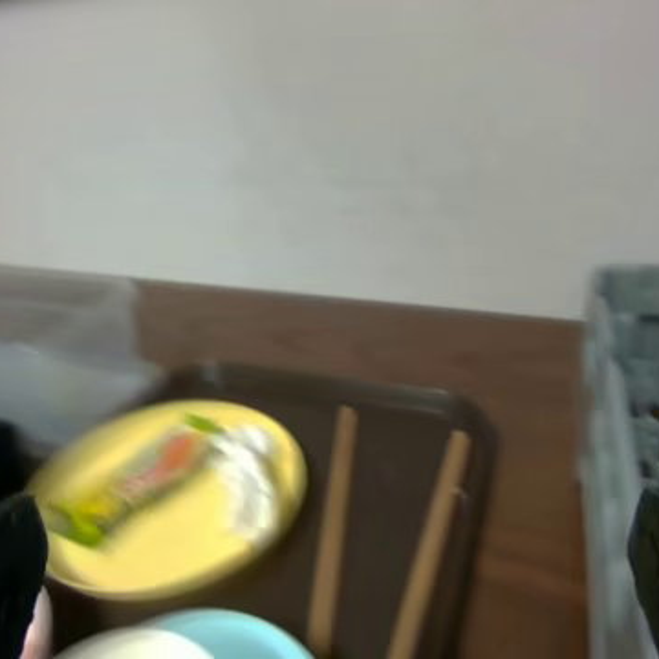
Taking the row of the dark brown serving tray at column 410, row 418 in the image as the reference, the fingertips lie below it.
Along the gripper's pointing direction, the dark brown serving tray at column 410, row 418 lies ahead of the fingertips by 33 cm.
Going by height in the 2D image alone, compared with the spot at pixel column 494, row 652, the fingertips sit higher.
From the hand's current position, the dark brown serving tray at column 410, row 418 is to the right.
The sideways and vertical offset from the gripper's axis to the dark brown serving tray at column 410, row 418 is 7 cm to the right and 19 cm down.
